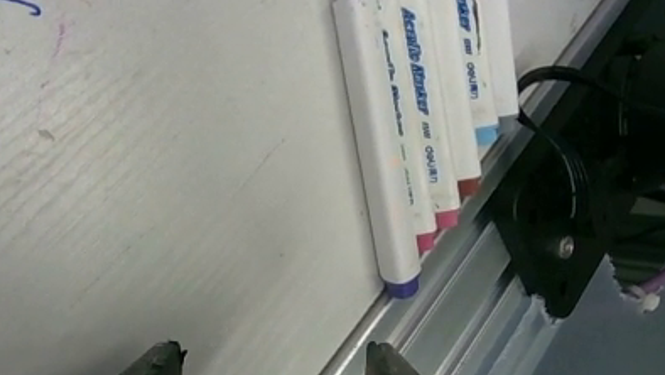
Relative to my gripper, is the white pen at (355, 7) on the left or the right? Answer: Right.
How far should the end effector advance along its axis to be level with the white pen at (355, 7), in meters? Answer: 0.091 meters.
